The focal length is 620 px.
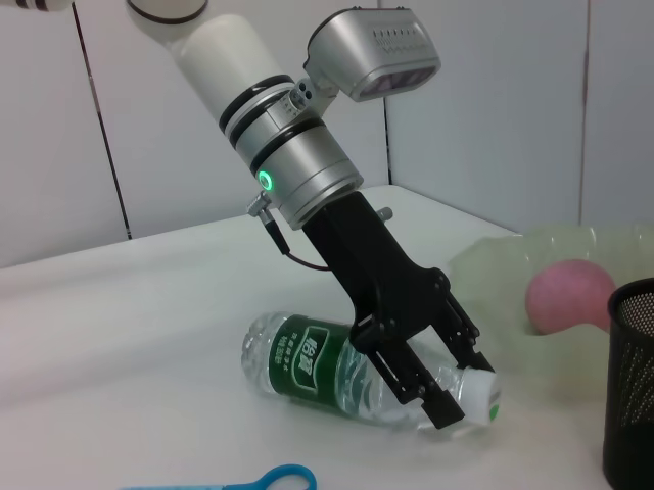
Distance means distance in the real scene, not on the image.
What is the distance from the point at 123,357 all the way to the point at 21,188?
37.8cm

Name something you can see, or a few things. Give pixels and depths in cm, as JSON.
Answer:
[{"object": "white cap", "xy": [480, 395], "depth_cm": 37.7}]

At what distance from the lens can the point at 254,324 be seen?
0.458 m

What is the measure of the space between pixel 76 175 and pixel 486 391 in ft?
2.120

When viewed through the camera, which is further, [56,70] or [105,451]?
[56,70]

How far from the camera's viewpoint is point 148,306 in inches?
25.13

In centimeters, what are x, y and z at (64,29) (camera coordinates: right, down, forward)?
(-32.7, -26.5, 76.0)

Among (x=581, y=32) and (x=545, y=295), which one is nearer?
(x=545, y=295)

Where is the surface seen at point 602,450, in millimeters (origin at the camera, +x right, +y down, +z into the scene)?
(162, 123, 376)

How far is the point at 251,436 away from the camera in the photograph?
0.422m

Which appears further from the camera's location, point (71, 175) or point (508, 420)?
point (71, 175)

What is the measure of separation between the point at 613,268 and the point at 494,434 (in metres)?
0.225

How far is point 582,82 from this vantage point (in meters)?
0.577

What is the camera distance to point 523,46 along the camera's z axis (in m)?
0.639

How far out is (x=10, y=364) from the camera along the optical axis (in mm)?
553

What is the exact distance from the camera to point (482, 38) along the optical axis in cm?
69.5

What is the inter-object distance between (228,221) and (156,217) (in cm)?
10.0

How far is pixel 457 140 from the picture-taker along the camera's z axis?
791 mm
